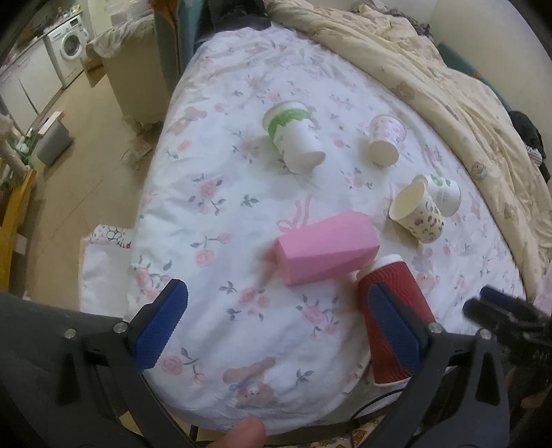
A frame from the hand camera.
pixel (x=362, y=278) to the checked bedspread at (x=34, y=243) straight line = Checked bedspread not found.
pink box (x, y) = (x=326, y=252)
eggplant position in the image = Not in view.
